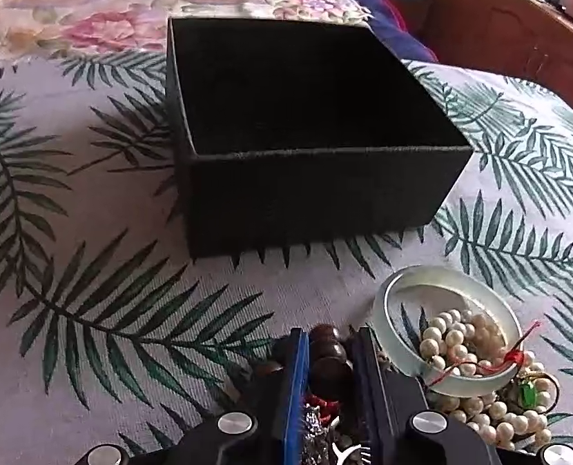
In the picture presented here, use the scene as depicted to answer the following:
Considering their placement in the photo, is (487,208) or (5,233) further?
(487,208)

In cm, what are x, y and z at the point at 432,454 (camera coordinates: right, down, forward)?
(2.7, 4.2, 6.9)

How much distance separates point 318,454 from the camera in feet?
0.38

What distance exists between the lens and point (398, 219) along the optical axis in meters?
0.21

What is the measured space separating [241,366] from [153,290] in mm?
49

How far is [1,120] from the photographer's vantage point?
0.22m

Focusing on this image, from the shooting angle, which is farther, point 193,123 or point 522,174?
point 522,174

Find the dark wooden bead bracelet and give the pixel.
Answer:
[328, 357]

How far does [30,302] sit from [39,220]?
0.04m

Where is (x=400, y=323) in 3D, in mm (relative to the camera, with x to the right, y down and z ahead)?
(50, 41, 182)

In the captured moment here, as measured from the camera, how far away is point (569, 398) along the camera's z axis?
166 mm

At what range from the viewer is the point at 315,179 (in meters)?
0.16

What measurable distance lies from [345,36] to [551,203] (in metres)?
0.19

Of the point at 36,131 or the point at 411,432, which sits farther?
the point at 36,131

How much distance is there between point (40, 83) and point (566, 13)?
1.81 meters

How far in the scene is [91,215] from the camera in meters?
0.19

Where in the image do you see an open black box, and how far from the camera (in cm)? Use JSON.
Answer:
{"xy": [311, 131], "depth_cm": 25.9}

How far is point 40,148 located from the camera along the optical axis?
0.694 feet

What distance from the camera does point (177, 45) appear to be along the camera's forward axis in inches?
8.62
